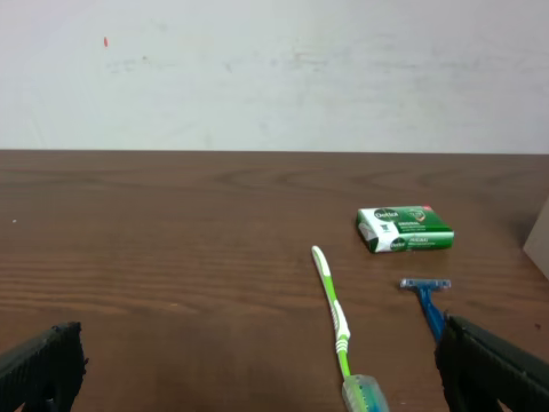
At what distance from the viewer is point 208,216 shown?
17.48 inches

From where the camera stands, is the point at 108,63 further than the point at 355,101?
No

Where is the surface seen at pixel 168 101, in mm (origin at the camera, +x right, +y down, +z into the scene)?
(-163, -161, 561)

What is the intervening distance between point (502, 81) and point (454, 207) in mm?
243

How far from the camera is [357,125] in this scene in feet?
1.987

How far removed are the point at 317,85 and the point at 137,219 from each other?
32.9 cm

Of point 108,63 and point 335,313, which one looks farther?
point 108,63

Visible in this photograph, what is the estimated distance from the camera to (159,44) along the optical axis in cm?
51.5

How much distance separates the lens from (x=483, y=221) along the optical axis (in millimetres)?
465

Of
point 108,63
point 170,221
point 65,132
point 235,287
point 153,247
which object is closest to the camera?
point 235,287

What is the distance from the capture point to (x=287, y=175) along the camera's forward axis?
54.8cm

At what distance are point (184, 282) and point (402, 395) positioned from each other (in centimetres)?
20.2

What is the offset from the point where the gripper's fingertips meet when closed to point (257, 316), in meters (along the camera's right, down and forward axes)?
(-0.008, 0.060, 0.221)

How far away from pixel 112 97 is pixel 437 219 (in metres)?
0.480

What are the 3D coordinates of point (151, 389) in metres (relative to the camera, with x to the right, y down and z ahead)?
(-0.086, 0.128, 0.253)

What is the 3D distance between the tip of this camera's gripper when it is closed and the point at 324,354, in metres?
0.213

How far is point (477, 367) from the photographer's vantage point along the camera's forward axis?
7.6cm

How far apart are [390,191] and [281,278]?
0.240 metres

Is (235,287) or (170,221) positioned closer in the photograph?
(235,287)

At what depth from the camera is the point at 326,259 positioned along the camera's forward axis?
1.271ft

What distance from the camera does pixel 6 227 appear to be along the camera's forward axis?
404 millimetres

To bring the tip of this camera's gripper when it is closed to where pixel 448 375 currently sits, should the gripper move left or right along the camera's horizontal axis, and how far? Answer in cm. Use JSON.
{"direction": "right", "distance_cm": 4.6}

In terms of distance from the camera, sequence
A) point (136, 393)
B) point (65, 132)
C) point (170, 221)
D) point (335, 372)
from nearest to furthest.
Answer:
point (136, 393) → point (335, 372) → point (170, 221) → point (65, 132)

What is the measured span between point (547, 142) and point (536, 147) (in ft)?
0.053

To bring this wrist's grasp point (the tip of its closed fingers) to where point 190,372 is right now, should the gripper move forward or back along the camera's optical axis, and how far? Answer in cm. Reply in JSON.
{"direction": "forward", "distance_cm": 17.1}

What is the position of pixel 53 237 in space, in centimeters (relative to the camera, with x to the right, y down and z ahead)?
(-24.3, 3.5, 39.2)

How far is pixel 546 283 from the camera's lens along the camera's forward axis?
37.3 centimetres
